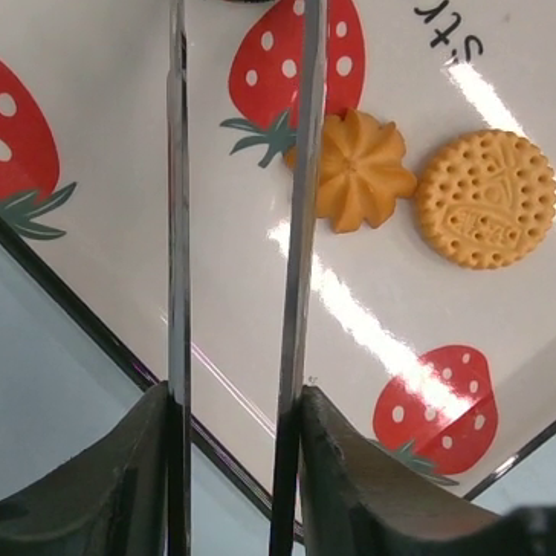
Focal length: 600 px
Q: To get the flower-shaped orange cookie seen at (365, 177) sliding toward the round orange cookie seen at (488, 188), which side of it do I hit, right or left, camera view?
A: left
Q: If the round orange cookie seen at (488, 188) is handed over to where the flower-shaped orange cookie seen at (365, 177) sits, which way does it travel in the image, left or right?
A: left
